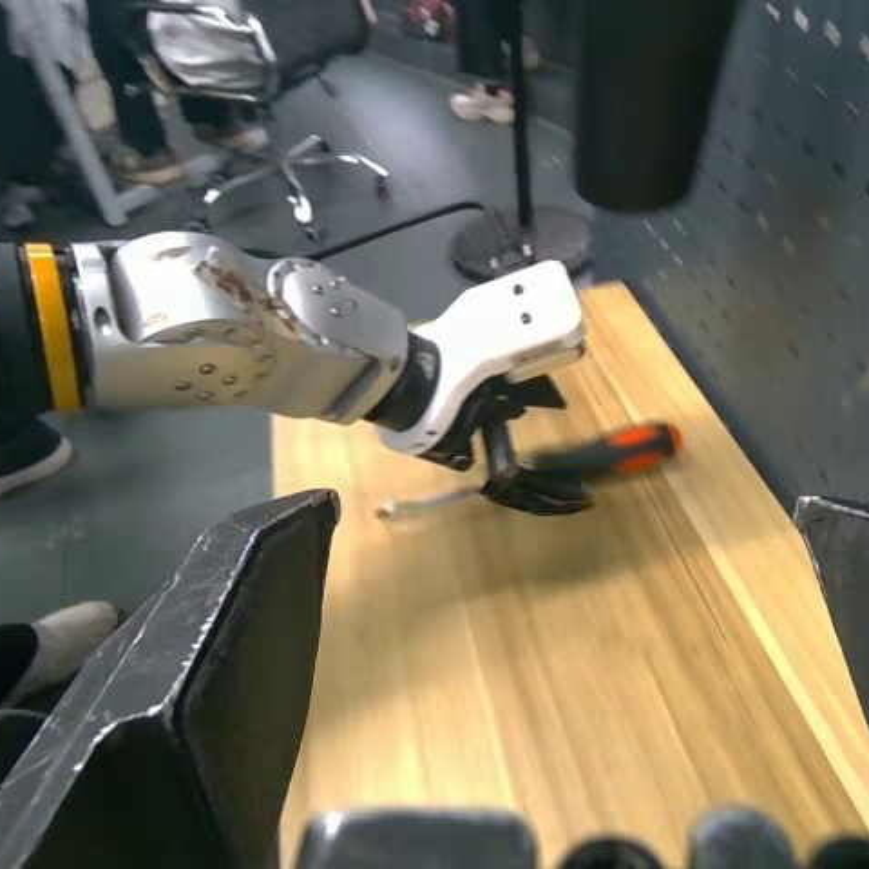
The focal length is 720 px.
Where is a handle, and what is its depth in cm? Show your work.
Pixel: (634, 451)
Opposite edges: (548, 472), (681, 438)
Apparent size = √((681 − 548)² + (472 − 438)²) = 137 px
Physical size ≈ 8.0 cm
Depth = focal length × physical size ÷ apparent size = 720 × 8.0 ÷ 137 = 42.0 cm
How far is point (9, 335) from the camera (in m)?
0.238
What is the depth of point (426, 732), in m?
0.308
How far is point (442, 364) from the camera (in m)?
0.335
